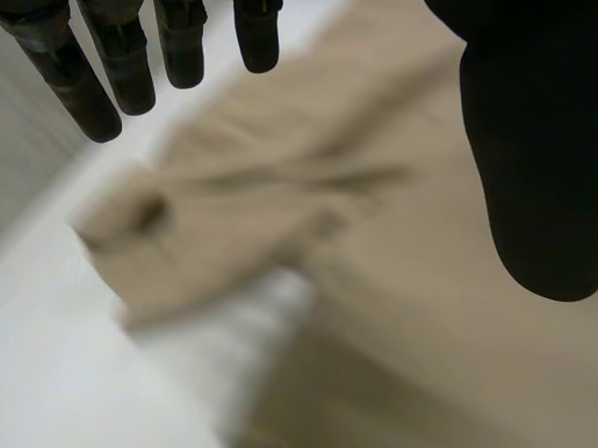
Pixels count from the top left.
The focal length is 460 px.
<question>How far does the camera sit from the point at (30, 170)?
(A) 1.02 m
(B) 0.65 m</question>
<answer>B</answer>
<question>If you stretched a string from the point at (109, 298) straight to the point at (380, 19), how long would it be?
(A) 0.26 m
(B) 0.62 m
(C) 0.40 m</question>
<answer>C</answer>
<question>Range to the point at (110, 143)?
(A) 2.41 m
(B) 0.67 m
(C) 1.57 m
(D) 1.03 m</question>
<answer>B</answer>
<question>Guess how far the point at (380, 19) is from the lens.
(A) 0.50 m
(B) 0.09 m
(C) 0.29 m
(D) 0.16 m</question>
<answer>A</answer>
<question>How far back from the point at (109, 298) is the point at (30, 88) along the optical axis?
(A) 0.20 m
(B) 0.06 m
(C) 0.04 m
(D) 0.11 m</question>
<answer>A</answer>
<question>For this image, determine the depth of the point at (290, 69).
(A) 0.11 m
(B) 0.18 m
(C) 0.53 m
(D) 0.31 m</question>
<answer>C</answer>
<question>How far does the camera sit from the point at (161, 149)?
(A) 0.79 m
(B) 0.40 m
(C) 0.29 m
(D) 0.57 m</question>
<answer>D</answer>
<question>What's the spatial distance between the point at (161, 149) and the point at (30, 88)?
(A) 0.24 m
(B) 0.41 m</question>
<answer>A</answer>
